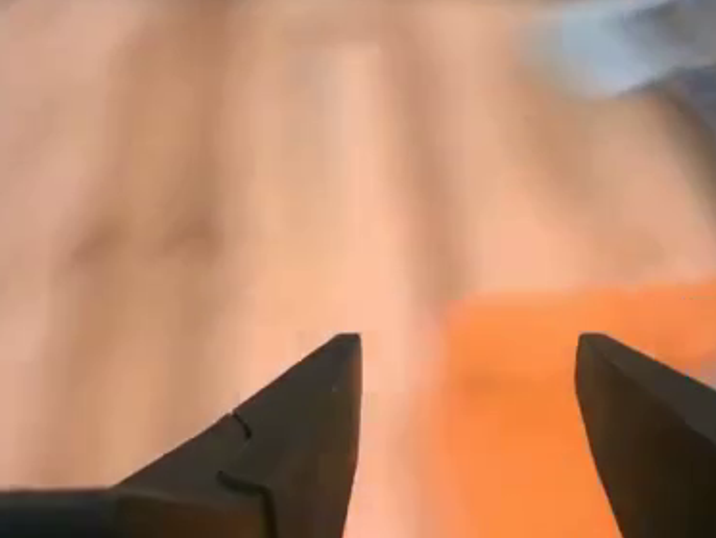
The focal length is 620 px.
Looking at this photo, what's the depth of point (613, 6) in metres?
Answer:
0.476 m
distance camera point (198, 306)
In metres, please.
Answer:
0.310 m
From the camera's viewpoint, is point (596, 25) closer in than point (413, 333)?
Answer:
no
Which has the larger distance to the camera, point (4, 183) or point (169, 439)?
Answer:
point (4, 183)
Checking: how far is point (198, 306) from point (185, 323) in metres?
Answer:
0.011 m
